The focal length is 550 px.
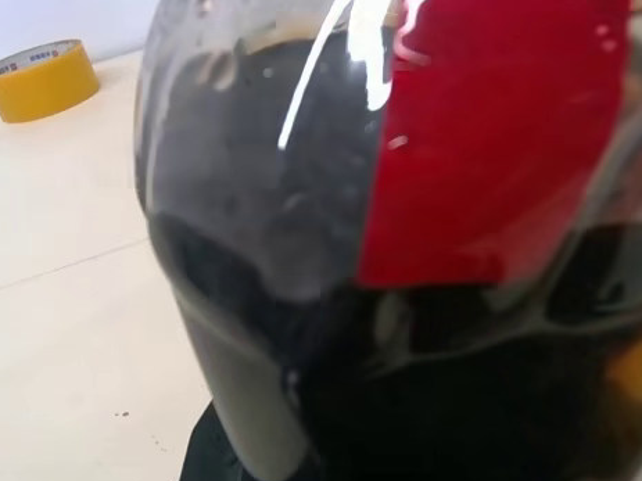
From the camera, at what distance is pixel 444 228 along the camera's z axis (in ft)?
0.322

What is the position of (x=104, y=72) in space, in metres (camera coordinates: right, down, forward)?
(-0.198, -0.153, 0.504)

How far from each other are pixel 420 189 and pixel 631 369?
0.154 ft

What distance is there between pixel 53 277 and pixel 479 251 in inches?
7.91

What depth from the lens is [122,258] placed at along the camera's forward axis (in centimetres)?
23.8

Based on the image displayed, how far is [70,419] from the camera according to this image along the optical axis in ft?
0.554

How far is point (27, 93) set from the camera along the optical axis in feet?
1.382

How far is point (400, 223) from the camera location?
0.323 ft

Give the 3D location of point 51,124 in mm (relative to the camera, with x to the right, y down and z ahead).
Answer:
(-204, -88, 416)

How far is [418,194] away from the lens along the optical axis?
102 millimetres

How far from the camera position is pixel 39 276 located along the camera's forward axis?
0.238 metres

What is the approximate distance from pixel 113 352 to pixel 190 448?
133 mm

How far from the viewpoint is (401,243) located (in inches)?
3.80

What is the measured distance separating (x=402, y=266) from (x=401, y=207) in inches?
0.50

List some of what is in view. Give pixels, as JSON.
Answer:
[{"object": "dark drink", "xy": [459, 408]}, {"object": "bottle", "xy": [431, 270]}]
